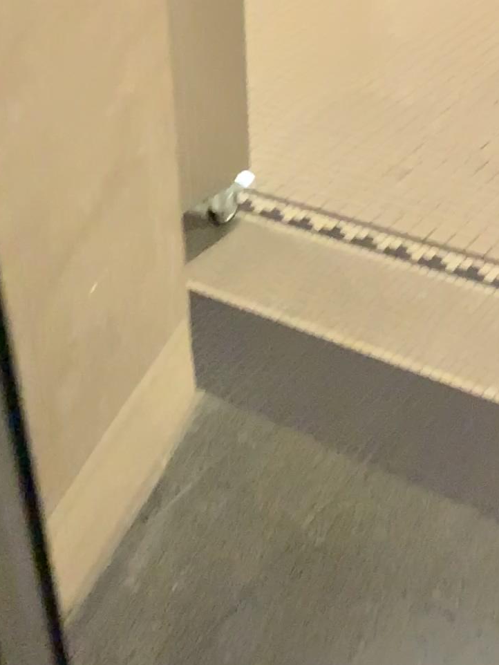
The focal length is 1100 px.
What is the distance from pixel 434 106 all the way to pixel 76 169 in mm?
1775

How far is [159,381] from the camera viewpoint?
5.98ft

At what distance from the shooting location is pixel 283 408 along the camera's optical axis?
6.32ft

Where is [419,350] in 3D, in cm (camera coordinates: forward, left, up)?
(206, -31, -3)

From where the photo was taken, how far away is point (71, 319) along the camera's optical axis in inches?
56.0

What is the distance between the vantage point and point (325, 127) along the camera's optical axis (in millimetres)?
2862

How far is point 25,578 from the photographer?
1231 mm

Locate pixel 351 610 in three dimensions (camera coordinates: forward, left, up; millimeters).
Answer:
(1567, -141, -386)

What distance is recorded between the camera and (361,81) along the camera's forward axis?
3108mm

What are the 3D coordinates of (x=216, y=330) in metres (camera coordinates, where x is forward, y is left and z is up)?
(2.11, 0.06, 0.00)

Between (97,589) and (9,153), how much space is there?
2.29 ft

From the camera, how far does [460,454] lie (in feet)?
6.01

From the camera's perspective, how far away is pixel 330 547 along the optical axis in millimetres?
1663

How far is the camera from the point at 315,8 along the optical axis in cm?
361
